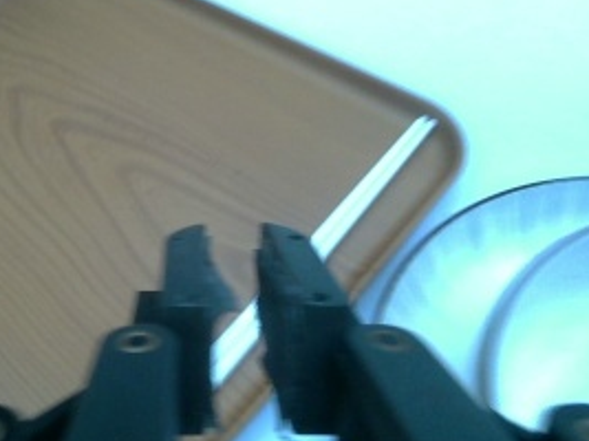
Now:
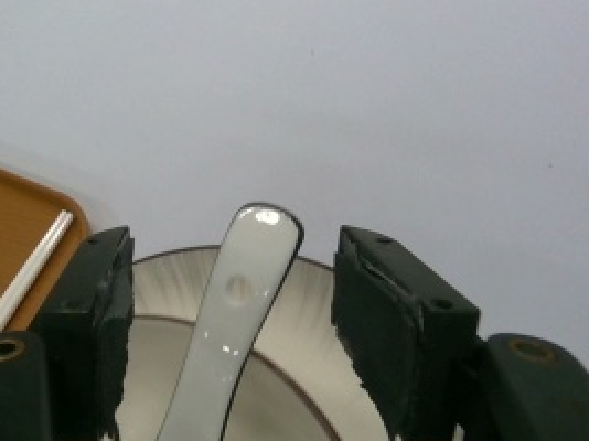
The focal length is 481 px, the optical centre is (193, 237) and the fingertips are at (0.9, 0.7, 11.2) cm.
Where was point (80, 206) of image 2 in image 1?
[455, 117]
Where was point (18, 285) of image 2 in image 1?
[375, 181]
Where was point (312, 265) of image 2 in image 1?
out of view
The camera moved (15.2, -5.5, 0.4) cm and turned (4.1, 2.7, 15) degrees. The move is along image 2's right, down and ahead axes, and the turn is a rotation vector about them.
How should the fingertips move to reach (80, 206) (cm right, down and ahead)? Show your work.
Match in image 1: (455, 117)
Lens distortion: small
Without the rotation = (455, 117) rotated by (-4.1, -2.7, -15) degrees = (388, 97)
Disparity in x = 388 - 80 = 308 px
Pixels from centre = 388 - 193 = 195 px
Depth = (focal length * move right - pixels from centre * move ahead) / disparity = (481 * 15.2 - 195 * 0.4) / 308 = (7311.2 - 78) / 308 = 7233.2 / 308 = 23.5 cm
Right of the camera = (x - centre x) * depth / focal length = (80 - 193) * 23.5 / 481 = -5.5 cm
Down from the camera = (y - centre y) * depth / focal length = (206 - 237) * 23.5 / 481 = -1.5 cm
From the fingertips = (right, down, depth) - fingertips = (-5.5, -1.5, 23.5) - (0.9, 0.7, 11.2) = (-6.4, -2.2, 12.3) cm
Between the fingers? no
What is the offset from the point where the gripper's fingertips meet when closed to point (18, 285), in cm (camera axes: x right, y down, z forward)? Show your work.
Match in image 1: (375, 181)
Lens distortion: small
Without the rotation = (375, 181) rotated by (-4.1, -2.7, -15) degrees = (333, 175)
Disparity in x = 333 - 18 = 315 px
Pixels from centre = 333 - 193 = 140 px
Depth = (focal length * move right - pixels from centre * move ahead) / disparity = (481 * 15.2 - 140 * 0.4) / 315 = (7311.2 - 56) / 315 = 7255.2 / 315 = 23.0 cm
Right of the camera = (x - centre x) * depth / focal length = (18 - 193) * 23.0 / 481 = -8.4 cm
Down from the camera = (y - centre y) * depth / focal length = (285 - 237) * 23.0 / 481 = 2.3 cm
From the fingertips = (right, down, depth) - fingertips = (-8.4, 2.3, 23.0) - (0.9, 0.7, 11.2) = (-9.3, 1.6, 11.8) cm
Between the fingers? no
